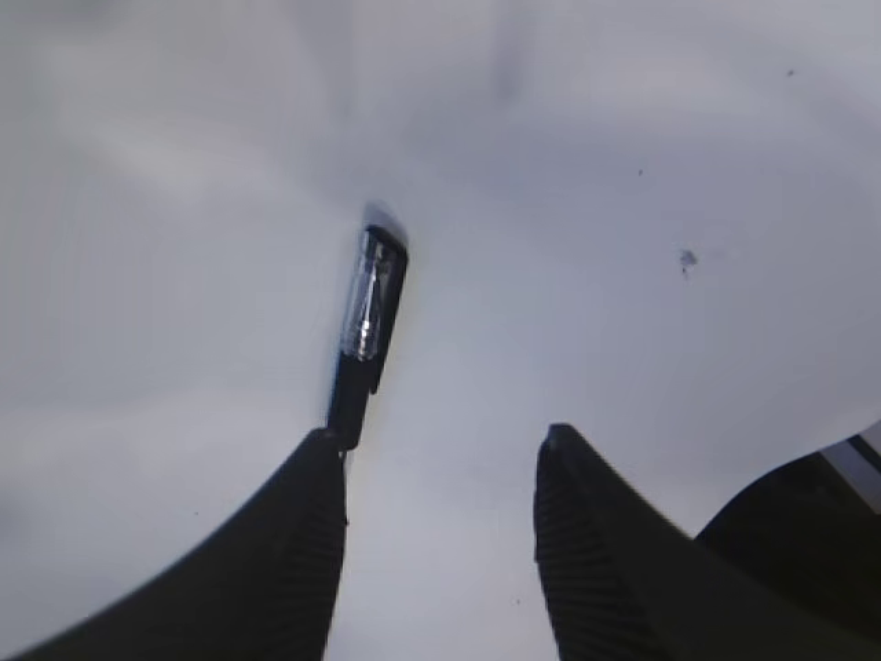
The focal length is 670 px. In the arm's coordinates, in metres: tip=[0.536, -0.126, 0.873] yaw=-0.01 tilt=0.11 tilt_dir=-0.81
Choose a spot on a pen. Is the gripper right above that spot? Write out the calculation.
Pen: at (377, 281)
Going straight down, the gripper lands at: (412, 268)
Gap right in the picture ≈ -0.010 m
Gap up in the picture ≈ -0.002 m
Picture right, in the arm's axes = (cos(yaw), sin(yaw)) = (cos(-0.01), sin(-0.01)) = (1.000, -0.010)
Picture up, in the arm's axes = (-sin(yaw), cos(yaw)) = (0.010, 1.000)
Move = gap right × picture right + gap up × picture up = -0.010 × (1.000, -0.010) + (-0.002) × (0.010, 1.000) = (-0.010, -0.002) m
Goal = tip + move = (0.536, -0.126) + (-0.010, -0.002) = (0.526, -0.128) m
Distance to move = √((-0.010)² + (-0.002)²) = 0.010 m
Lined up (within 0.02 m)? 0.010 < 0.02, so yes
